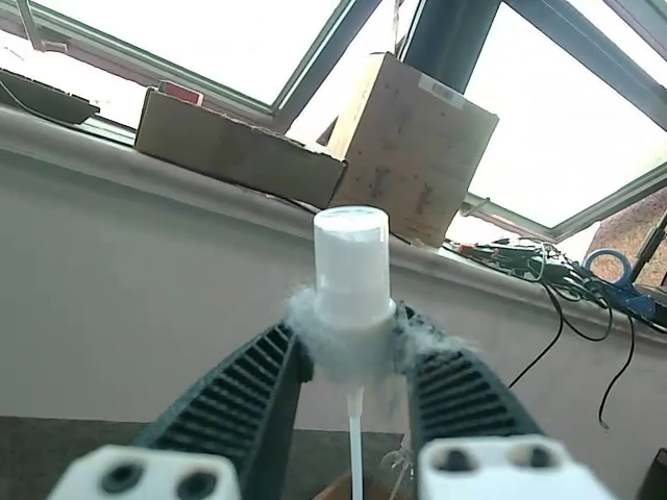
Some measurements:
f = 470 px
**Of point 347,151 and point 130,390, which sits deeper in the scene?**
point 347,151

**the depth at point 157,23? In inches, please. Round it.**
29 inches

**How much extra distance from the camera does point 492,160 have compared with point 38,432? In inches, please. Round it.**
20 inches

**Is point 503,68 more distant from the camera than 70 inches?**
no

**What depth does the camera see point 238,330 at? In inches, please. Round it.**
20 inches

